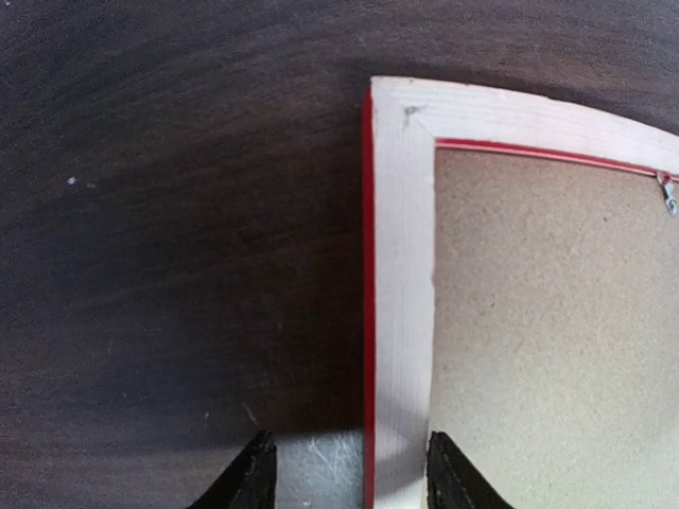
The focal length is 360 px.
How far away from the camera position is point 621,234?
0.109m

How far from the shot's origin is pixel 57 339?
96 millimetres

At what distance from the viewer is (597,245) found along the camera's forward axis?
109 mm

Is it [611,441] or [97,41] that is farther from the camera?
[611,441]

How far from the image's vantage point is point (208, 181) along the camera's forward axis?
9.9cm

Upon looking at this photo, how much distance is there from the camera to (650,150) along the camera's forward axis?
0.328ft

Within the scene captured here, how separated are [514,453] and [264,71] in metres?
0.157

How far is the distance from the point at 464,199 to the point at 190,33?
105 mm

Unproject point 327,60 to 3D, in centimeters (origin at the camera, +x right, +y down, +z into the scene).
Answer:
(-0.7, -6.4, 9.9)

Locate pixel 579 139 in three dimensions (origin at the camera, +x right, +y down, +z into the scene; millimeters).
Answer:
(76, -41, 95)

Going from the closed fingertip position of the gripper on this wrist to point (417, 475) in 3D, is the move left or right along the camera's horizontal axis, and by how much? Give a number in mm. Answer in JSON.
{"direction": "right", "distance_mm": 20}

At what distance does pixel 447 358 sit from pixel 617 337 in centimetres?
7.6

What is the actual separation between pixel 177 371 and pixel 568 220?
14.0 cm

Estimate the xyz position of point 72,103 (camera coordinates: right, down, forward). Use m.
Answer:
(-0.096, -0.057, 0.090)

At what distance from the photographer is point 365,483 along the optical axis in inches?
4.24

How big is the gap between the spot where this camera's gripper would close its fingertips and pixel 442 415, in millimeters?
33

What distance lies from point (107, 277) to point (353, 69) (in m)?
0.102

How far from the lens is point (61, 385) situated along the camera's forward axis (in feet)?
0.320

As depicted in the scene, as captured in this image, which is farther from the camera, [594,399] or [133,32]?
[594,399]

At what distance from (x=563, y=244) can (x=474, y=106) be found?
57 millimetres

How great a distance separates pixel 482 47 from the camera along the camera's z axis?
0.103 m

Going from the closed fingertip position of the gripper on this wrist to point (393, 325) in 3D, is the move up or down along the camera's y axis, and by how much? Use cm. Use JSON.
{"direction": "up", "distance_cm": 3.8}

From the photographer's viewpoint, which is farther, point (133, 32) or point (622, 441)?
point (622, 441)

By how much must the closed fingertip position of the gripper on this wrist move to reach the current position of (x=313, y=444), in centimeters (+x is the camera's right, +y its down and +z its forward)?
(-1.3, 0.7, 1.6)

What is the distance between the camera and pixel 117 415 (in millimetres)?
101
